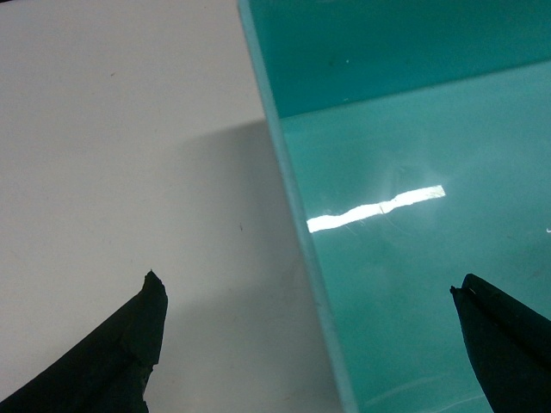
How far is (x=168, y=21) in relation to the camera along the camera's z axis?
0.24 meters

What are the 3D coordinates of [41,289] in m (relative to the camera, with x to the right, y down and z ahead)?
(-0.135, 0.041, 0.192)

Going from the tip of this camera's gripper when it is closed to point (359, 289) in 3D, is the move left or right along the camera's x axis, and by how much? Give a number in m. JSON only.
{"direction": "right", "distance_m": 0.034}

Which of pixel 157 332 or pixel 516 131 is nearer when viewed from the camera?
pixel 157 332

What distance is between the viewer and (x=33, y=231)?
7.88 inches

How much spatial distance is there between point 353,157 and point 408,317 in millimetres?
100

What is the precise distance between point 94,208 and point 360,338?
0.17 metres

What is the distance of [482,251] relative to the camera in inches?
8.29

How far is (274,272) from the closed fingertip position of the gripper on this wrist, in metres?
0.10

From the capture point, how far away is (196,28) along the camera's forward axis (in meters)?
0.23

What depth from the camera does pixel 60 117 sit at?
8.63 inches

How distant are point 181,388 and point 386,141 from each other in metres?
0.19

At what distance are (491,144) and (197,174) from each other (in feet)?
0.63

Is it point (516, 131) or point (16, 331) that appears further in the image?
point (516, 131)

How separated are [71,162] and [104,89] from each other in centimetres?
5.3

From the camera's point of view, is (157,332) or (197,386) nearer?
(157,332)

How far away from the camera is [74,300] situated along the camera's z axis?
19.1cm

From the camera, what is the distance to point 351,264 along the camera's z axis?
0.661 feet

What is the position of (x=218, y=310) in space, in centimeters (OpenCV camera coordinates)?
(-3.7, 5.3, 19.5)

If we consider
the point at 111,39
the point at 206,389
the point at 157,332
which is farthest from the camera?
the point at 111,39

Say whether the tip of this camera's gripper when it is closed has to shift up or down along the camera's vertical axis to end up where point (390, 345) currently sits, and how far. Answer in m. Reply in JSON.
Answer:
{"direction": "down", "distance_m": 0.050}

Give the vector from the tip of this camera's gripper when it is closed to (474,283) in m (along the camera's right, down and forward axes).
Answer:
(0.044, -0.004, -0.004)

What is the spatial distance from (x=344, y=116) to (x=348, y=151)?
2.2cm

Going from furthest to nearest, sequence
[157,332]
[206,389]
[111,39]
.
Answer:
1. [111,39]
2. [206,389]
3. [157,332]

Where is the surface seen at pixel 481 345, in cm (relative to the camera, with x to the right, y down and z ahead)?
(5.1, 3.4, 8.9)

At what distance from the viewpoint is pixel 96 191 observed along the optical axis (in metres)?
0.21

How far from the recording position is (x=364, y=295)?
19.8 centimetres
